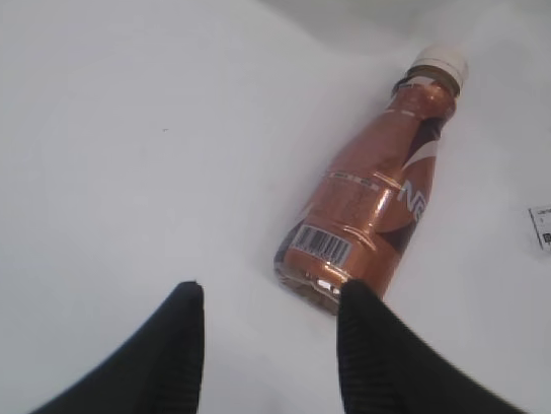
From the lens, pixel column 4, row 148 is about 0.293 m away.
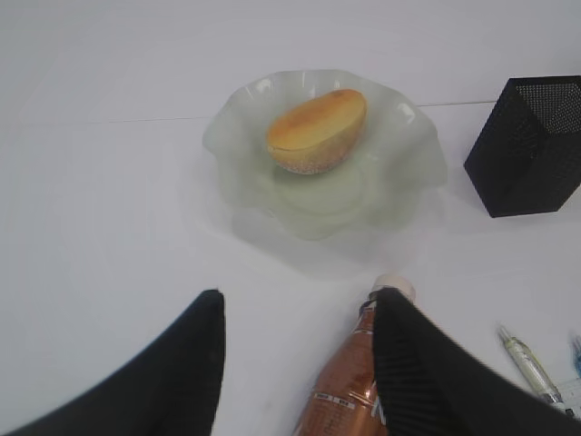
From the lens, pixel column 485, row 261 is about 0.397 m away.
